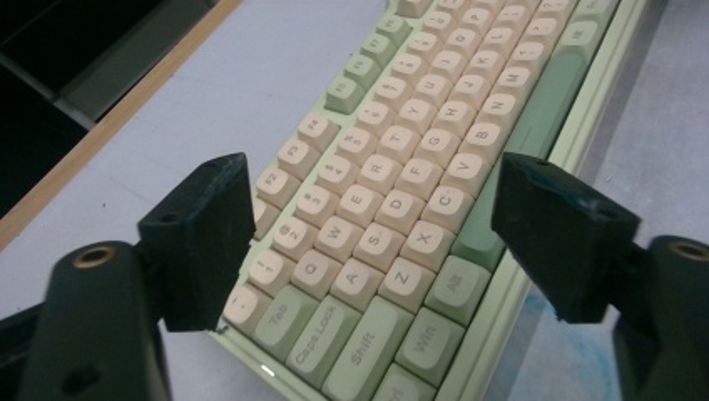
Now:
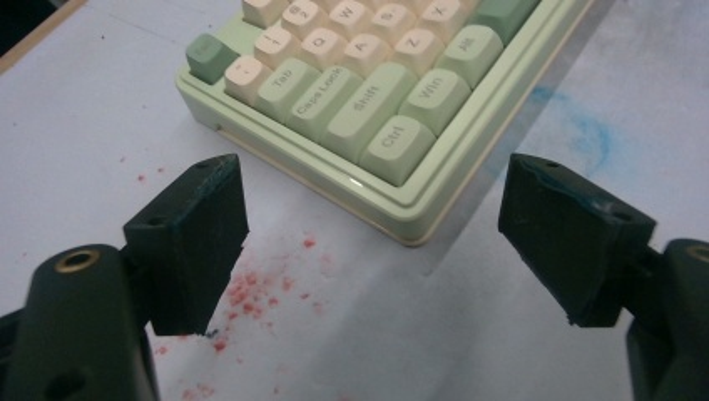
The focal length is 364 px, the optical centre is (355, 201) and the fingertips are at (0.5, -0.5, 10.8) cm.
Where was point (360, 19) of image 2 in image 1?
[347, 240]
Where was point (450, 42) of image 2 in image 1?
[438, 278]
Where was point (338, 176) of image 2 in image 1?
out of view
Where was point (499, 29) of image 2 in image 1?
[485, 263]
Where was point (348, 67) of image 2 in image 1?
[342, 300]
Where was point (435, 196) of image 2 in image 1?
out of view
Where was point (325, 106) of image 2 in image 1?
[323, 353]
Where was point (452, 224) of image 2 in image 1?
out of view
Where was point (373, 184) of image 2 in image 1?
out of view
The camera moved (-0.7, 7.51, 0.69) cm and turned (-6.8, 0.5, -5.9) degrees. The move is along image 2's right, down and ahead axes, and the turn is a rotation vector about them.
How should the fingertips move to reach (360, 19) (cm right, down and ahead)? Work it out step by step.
Match in image 1: (347, 240)
Lens distortion: small
Without the rotation = (347, 240) rotated by (6.8, -0.5, 5.9) degrees = (342, 196)
Shift in y = 196 − 19 = 177 px
Pixels from centre = 196 − 201 = -5 px
Depth = (focal length × move down − pixels from centre × move ahead) / shift = (364 × 7.51 − (-5) × 0.69) / 177 = (2733.64 − (-3.45)) / 177 = 2737.09 / 177 = 15.5 cm
Right of the camera = (x − centre x) × depth / focal length = (360 − 355) × 15.5 / 364 = 0.2 cm
Down from the camera = (y − centre y) × depth / focal length = (19 − 201) × 15.5 / 364 = -7.8 cm
Offset = (right, down, depth) − fingertips = (0.2, -7.8, 15.5) − (0.5, -0.5, 10.8) = (-0.3, -7.3, 4.7) cm
Would the fingertips close on that exact spot? no
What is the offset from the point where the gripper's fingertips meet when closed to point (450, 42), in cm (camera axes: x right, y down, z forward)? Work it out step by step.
Match in image 1: (438, 278)
Lens distortion: small
Without the rotation = (438, 278) rotated by (6.8, -0.5, 5.9) degrees = (427, 241)
Shift in y = 241 − 42 = 199 px
Pixels from centre = 241 − 201 = 40 px
Depth = (focal length × move down − pixels from centre × move ahead) / shift = (364 × 7.51 − 40 × 0.69) / 199 = (2733.64 − 27.6) / 199 = 2706.04 / 199 = 13.6 cm
Right of the camera = (x − centre x) × depth / focal length = (450 − 355) × 13.6 / 364 = 3.5 cm
Down from the camera = (y − centre y) × depth / focal length = (42 − 201) × 13.6 / 364 = -5.9 cm
Offset = (right, down, depth) − fingertips = (3.5, -5.9, 13.6) − (0.5, -0.5, 10.8) = (3.0, -5.4, 2.8) cm
Would the fingertips close on that exact spot? no
